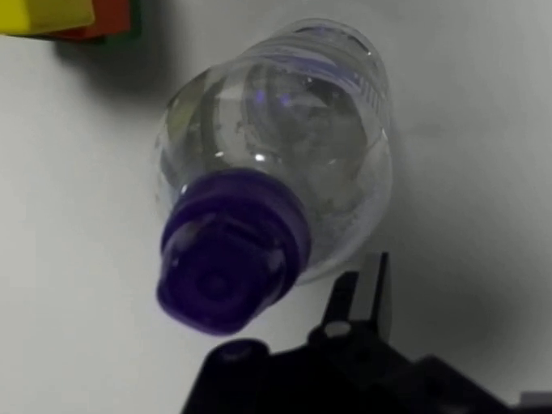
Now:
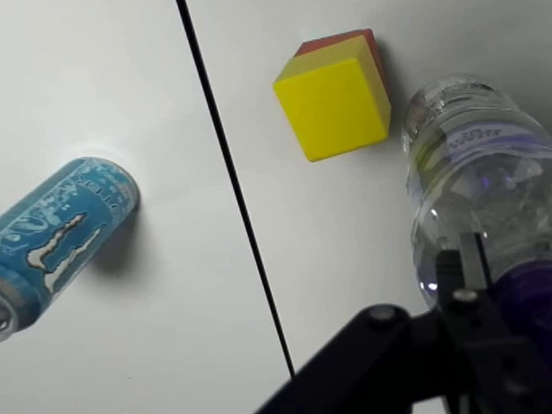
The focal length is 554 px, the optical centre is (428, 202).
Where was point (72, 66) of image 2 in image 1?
out of view
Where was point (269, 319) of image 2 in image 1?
out of view
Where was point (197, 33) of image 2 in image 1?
out of view
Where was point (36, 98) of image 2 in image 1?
out of view
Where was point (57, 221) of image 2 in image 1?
out of view
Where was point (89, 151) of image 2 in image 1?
out of view
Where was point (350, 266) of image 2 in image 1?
[40, 280]
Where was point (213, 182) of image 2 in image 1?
out of view
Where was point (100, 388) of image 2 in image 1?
out of view
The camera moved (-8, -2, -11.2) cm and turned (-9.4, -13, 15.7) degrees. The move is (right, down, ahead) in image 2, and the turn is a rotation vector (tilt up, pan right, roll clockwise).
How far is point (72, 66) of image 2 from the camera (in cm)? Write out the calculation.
Match in image 1: out of view, so can't triangulate
Depth ≈ 44.1 cm
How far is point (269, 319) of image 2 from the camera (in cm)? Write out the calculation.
Match in image 1: out of view, so can't triangulate
Depth ≈ 58.0 cm
